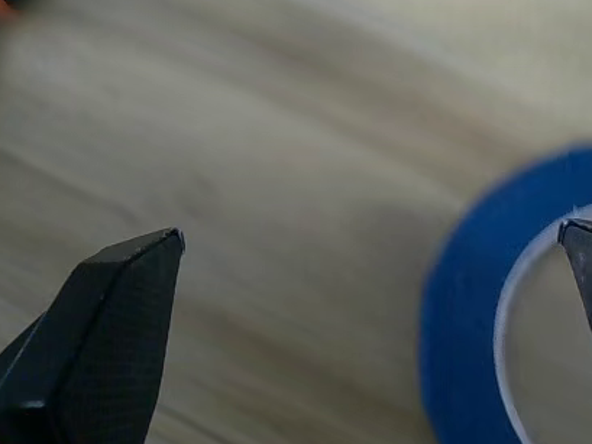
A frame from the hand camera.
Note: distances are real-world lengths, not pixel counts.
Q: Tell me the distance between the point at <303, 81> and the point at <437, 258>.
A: 2.3in
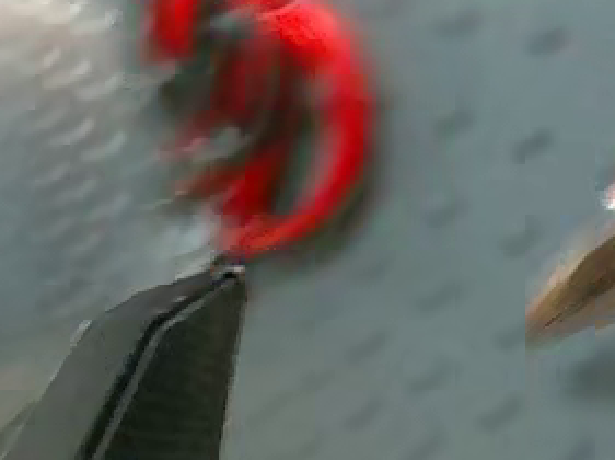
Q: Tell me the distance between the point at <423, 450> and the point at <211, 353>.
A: 6.1in
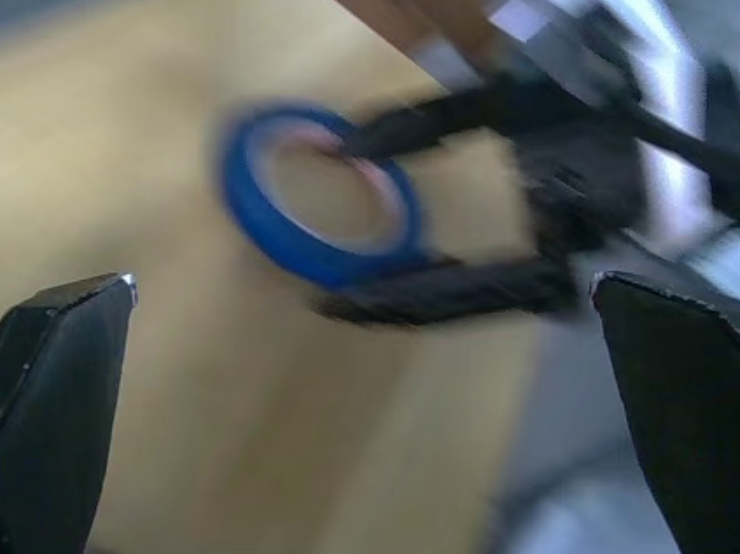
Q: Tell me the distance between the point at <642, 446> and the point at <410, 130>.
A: 7.1in
